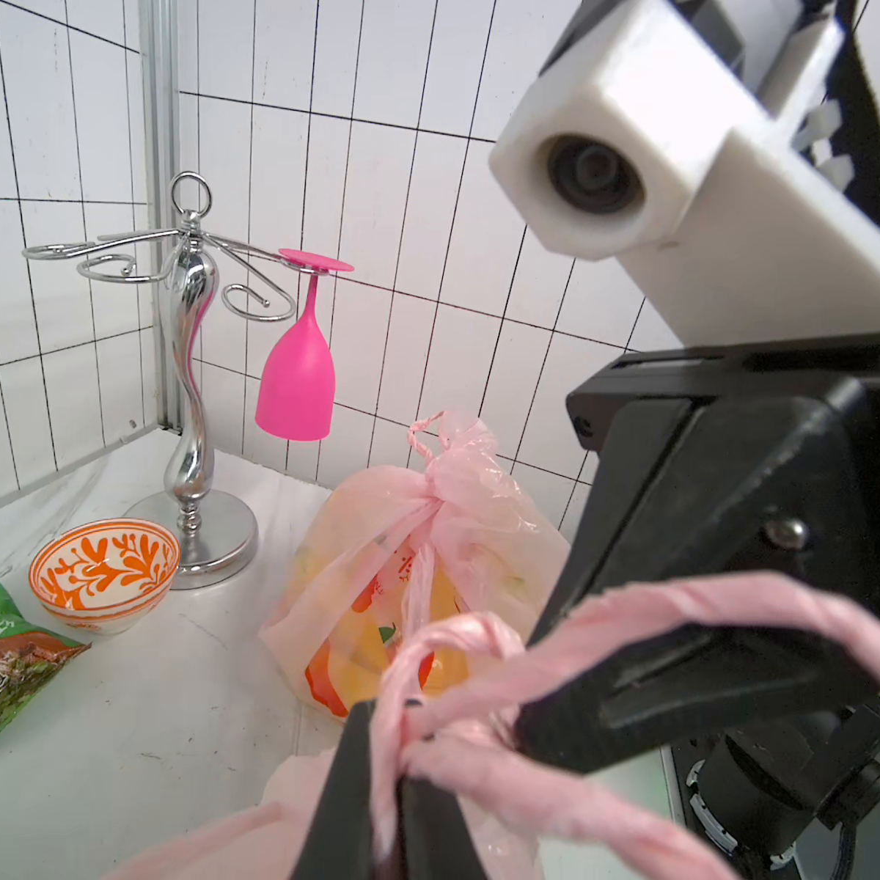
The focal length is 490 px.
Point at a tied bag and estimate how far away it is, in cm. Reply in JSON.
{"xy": [375, 548], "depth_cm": 36.3}
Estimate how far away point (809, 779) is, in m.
0.299
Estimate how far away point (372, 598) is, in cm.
36.9
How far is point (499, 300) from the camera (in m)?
0.588
